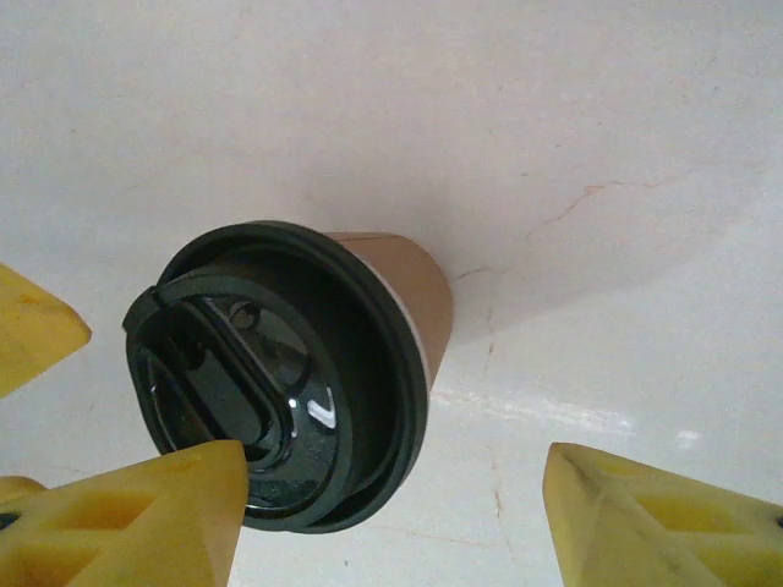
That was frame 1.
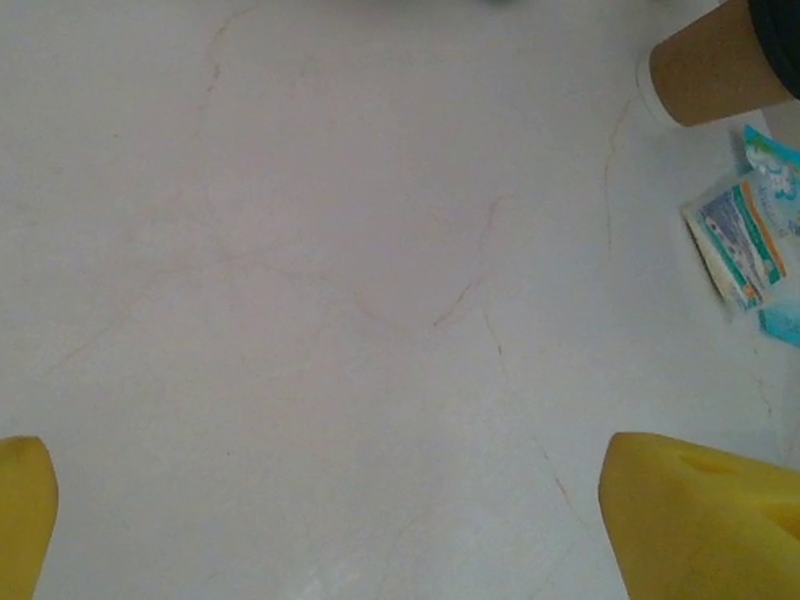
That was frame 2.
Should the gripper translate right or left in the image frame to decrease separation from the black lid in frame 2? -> right
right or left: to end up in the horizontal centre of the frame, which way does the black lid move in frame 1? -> right
